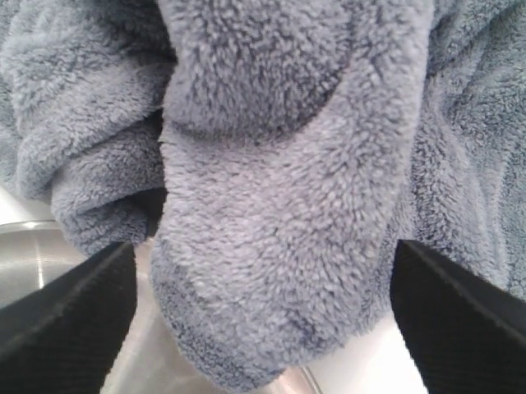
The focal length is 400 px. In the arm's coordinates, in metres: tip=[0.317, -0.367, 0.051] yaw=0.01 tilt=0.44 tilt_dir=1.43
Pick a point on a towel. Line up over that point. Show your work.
Towel: pixel (86, 65)
Spot straight below the gripper: (267, 286)
Gap right in the picture ≈ -0.060 m
Gap up in the picture ≈ 0.072 m
Picture right, in the arm's axes = (cos(yaw), sin(yaw)) = (cos(0.01), sin(0.01)) = (1.000, 0.010)
Picture up, in the arm's axes = (-sin(yaw), cos(yaw)) = (-0.010, 1.000)
Move = gap right · picture right + gap up · picture up = -0.060 · (1.000, 0.010) + 0.072 · (-0.010, 1.000) = (-0.061, 0.071) m
New position = tip + move = (0.317, -0.367) + (-0.061, 0.071) = (0.256, -0.296) m
Distance to move = √((-0.061)² + 0.071²) = 0.094 m
Lined up already (within 0.02 m)? 0.094 ≥ 0.02, so no
